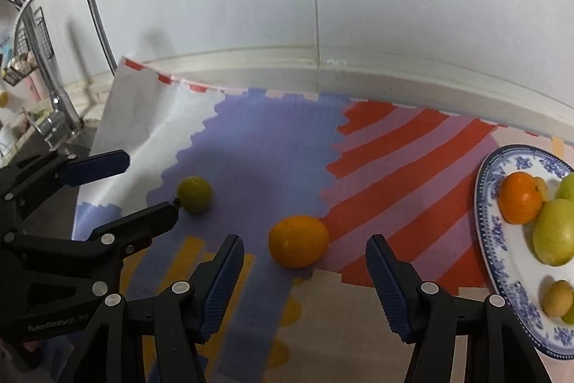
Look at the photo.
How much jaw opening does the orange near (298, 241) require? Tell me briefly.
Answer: The orange near (298, 241) has a width of 3.5 centimetres.
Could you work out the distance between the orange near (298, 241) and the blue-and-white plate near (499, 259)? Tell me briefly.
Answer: The straight-line distance between the orange near (298, 241) and the blue-and-white plate near (499, 259) is 13.4 centimetres.
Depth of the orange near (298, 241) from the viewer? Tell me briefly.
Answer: In this image, the depth of the orange near (298, 241) is roughly 13.2 centimetres.
